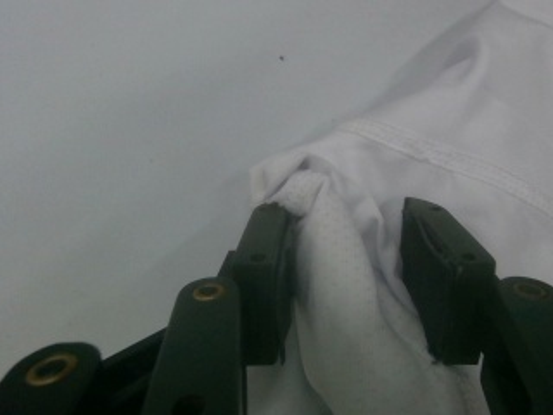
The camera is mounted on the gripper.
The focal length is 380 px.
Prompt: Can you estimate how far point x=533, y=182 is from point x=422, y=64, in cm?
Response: 6.2cm

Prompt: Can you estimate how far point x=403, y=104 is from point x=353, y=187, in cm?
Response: 3.6cm

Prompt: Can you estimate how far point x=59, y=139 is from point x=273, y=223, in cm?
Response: 8.5cm

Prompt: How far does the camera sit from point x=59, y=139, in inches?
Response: 5.0in

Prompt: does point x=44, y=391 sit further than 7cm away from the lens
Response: no

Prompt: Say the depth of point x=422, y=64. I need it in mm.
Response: 140mm

